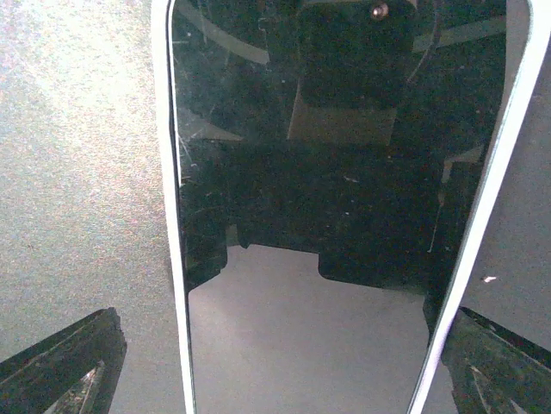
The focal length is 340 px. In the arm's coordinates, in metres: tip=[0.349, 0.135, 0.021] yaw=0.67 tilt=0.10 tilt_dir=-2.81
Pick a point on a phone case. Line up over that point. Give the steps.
Phone case: at (175, 259)
Spot straight below the gripper: (284, 304)
Error right in the picture ≈ -0.034 m
Error up in the picture ≈ 0.014 m
Picture right, in the arm's axes = (cos(yaw), sin(yaw)) = (cos(0.67), sin(0.67)) = (0.784, 0.621)
Picture up, in the arm's axes = (-sin(yaw), cos(yaw)) = (-0.621, 0.784)
Move = error right * picture right + error up * picture up = -0.034 * (0.784, 0.621) + 0.014 * (-0.621, 0.784) = (-0.035, -0.010) m
Target = tip + move = (0.349, 0.135) + (-0.035, -0.010) = (0.314, 0.125) m
Distance to move = sqrt((-0.035)^2 + (-0.010)^2) = 0.036 m
Lined up already (within 0.02 m)? 0.036 >= 0.02, so no
